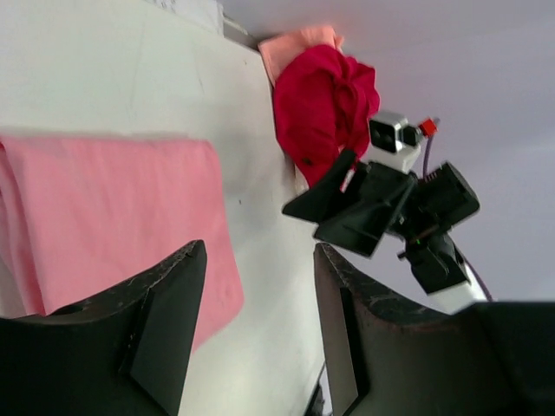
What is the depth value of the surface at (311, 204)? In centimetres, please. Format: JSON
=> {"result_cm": 40.6}
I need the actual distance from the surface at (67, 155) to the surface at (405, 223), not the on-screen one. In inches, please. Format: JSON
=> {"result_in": 14.7}
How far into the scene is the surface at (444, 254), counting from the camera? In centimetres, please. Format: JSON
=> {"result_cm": 43.5}
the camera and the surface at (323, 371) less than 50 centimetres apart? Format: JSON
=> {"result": false}
